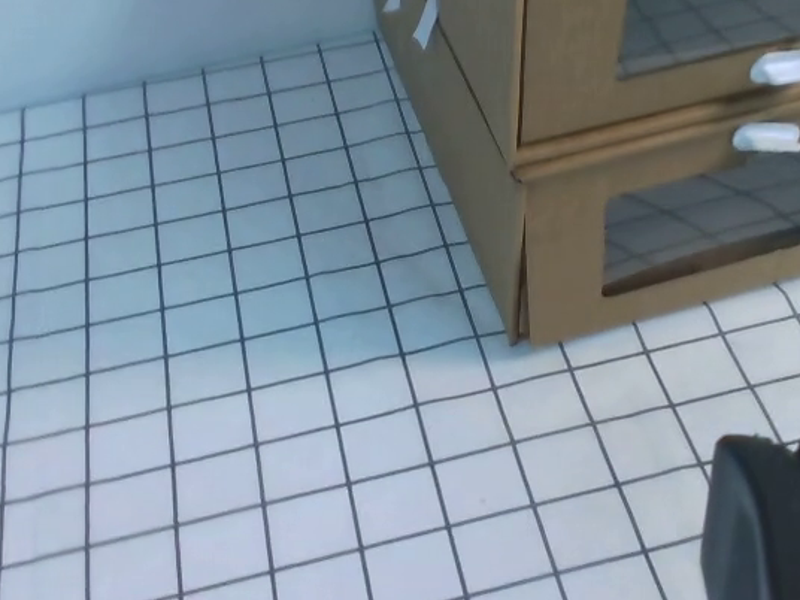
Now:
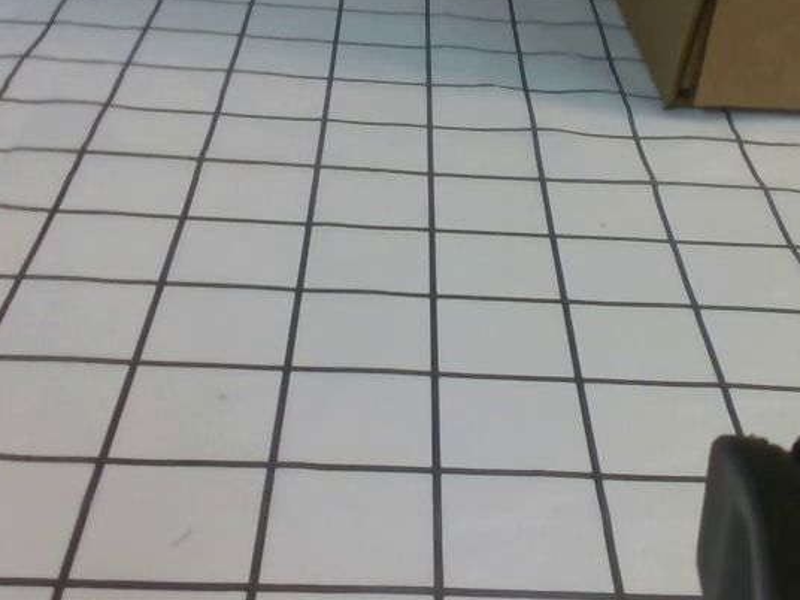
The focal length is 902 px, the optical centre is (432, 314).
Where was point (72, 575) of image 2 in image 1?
out of view
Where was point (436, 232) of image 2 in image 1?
[364, 549]
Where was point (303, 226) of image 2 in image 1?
[268, 575]
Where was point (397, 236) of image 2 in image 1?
[338, 563]
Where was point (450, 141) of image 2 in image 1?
[355, 438]
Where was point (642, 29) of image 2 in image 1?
[480, 260]
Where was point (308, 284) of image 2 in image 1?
out of view
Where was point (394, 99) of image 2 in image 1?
[303, 399]
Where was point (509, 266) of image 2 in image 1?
[423, 571]
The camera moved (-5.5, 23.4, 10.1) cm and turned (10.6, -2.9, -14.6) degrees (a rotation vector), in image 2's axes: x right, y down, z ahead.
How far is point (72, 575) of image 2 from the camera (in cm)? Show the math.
Match in image 1: out of view, so can't triangulate
Estimated depth: about 23.3 cm
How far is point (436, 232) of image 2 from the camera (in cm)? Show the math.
Match in image 1: (364, 549)
Lens distortion: small
Without the rotation = (364, 549) rotated by (-10.6, 2.9, 14.6) degrees = (324, 714)
Disparity in y = 714 - 232 = 482 px
Pixels from centre = 714 - 314 = 400 px
Depth = (focal length * move down - pixels from centre * move ahead) / disparity = (902 * 23.4 - 400 * 10.1) / 482 = (21106.8 - 4040) / 482 = 17066.8 / 482 = 35.4 cm
